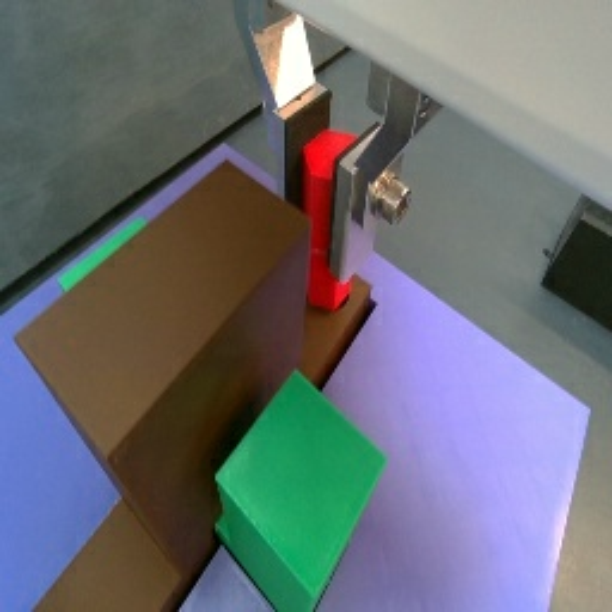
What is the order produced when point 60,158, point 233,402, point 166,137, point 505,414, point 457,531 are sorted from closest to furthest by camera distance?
point 233,402
point 457,531
point 505,414
point 60,158
point 166,137

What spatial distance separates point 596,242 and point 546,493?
0.160m

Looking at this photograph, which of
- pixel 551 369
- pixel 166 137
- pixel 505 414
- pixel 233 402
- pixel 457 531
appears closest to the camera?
pixel 233 402

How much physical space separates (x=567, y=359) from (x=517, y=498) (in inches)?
5.55

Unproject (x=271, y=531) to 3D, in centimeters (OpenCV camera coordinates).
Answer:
(-0.6, 3.7, 8.2)

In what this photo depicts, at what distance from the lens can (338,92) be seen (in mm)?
401

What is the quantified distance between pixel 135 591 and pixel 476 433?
5.26 inches

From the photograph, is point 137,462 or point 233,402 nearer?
point 137,462

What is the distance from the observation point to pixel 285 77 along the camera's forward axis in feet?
0.404

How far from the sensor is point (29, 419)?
0.484 feet

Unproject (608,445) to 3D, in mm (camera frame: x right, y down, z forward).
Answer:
(180, 60, 216)

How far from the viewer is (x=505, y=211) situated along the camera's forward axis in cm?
31.8

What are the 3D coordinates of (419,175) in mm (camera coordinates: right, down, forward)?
(108, -89, 334)

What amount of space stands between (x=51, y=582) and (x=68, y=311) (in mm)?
87

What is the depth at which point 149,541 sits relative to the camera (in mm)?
119

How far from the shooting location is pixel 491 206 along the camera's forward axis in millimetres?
320

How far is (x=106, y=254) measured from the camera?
0.118 meters

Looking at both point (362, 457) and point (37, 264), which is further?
point (37, 264)

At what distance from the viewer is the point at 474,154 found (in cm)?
35.7

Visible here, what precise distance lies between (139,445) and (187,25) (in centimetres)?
32.7

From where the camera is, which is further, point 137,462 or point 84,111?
point 84,111

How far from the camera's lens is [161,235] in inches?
3.47

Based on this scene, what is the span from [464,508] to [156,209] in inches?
7.42
